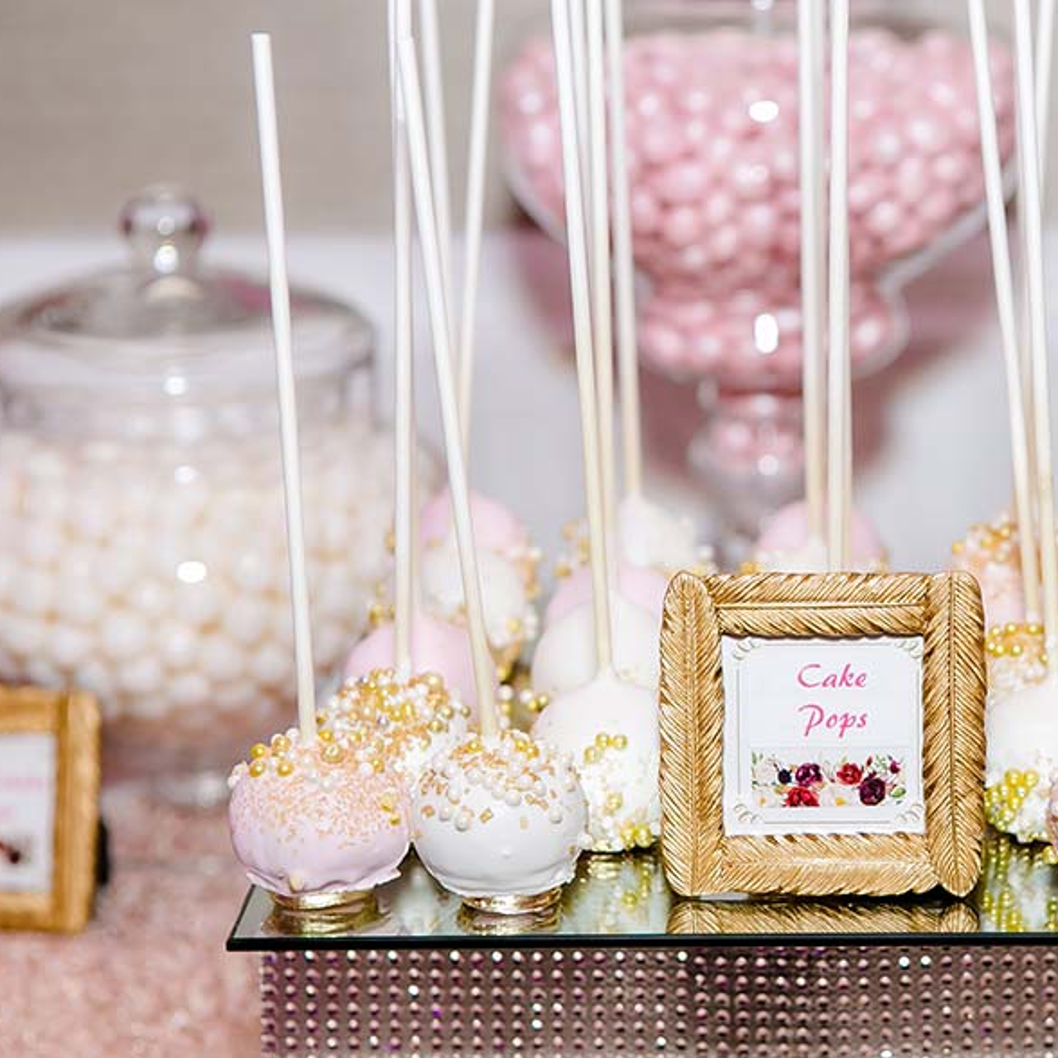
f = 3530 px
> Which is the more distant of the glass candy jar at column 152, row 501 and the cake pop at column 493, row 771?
the glass candy jar
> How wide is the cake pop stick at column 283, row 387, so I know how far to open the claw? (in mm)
4 mm
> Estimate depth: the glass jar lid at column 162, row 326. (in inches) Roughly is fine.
38 in
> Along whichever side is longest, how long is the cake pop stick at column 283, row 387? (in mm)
151 mm
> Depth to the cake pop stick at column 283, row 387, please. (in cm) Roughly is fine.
76 cm
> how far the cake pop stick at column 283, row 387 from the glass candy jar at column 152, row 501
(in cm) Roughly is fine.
21 cm
